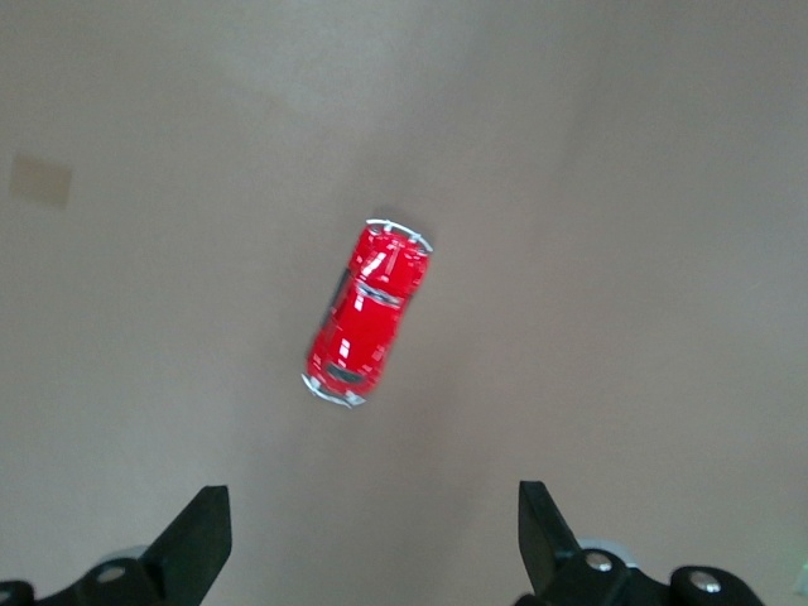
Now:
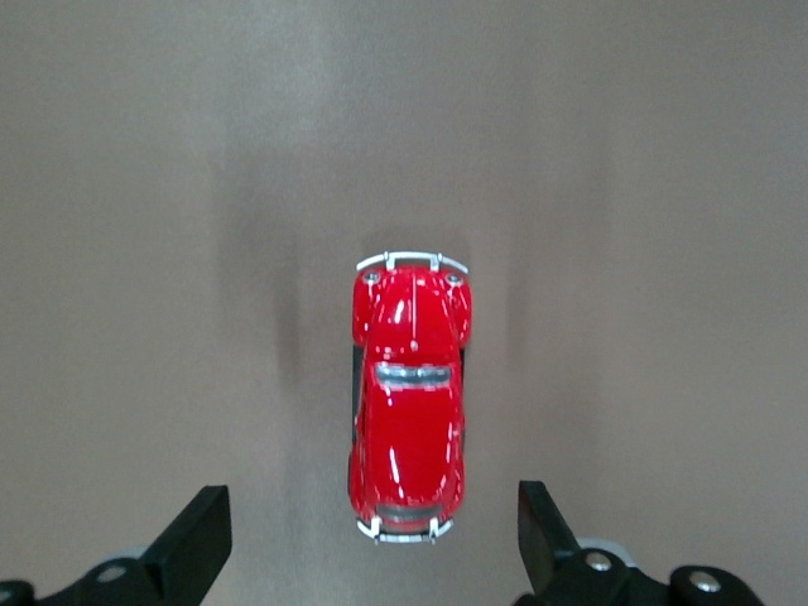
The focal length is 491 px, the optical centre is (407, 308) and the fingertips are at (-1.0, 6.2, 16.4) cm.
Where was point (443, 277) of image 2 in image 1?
[416, 248]
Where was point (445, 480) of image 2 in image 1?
[370, 368]
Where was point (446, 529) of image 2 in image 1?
[359, 403]
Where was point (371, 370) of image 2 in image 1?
[357, 283]
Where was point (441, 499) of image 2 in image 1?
[363, 377]
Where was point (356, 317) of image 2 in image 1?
[355, 251]
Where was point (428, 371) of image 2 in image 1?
[387, 296]
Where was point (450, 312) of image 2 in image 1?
[412, 269]
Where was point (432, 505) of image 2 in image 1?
[357, 375]
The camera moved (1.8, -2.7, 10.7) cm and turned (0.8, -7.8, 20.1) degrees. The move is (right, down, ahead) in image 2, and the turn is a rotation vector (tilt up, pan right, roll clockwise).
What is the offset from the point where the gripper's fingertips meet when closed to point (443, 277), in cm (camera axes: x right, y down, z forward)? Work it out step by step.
Match in image 1: (416, 248)
Lens distortion: small
Without the rotation = (416, 248) rotated by (-0.8, 7.8, -20.1) degrees = (462, 243)
Parallax in y = 243 − 277 = -34 px
Pixels from centre = 243 − 308 = -65 px
Depth = (focal length × move down − pixels from centre × move ahead) / parallax = (491 × (-2.7) − (-65) × 10.7) / (-34) = (-1325.7 − (-695.5)) / (-34) = -630.2 / (-34) = 18.5 cm
Right of the camera = (x − centre x) × depth / focal length = (443 − 407) × 18.5 / 491 = 1.4 cm
Down from the camera = (y − centre y) × depth / focal length = (277 − 308) × 18.5 / 491 = -1.2 cm
Offset = (right, down, depth) − fingertips = (1.4, -1.2, 18.5) − (-1.0, 6.2, 16.4) = (2.4, -7.4, 2.1) cm
Between the fingers? no
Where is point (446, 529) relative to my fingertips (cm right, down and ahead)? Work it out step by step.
Match in image 1: (359, 403)
Lens distortion: small
Without the rotation = (359, 403) rotated by (-0.8, 7.8, -20.1) degrees = (461, 409)
Parallax in y = 409 − 529 = -120 px
Pixels from centre = 409 − 308 = 101 px
Depth = (focal length × move down − pixels from centre × move ahead) / parallax = (491 × (-2.7) − 101 × 10.7) / (-120) = (-1325.7 − 1080.7) / (-120) = -2406.4 / (-120) = 20.1 cm
Right of the camera = (x − centre x) × depth / focal length = (446 − 407) × 20.1 / 491 = 1.6 cm
Down from the camera = (y − centre y) × depth / focal length = (529 − 308) × 20.1 / 491 = 9.0 cm
Offset = (right, down, depth) − fingertips = (1.6, 9.0, 20.1) − (-1.0, 6.2, 16.4) = (2.6, 2.8, 3.7) cm
Between the fingers? no
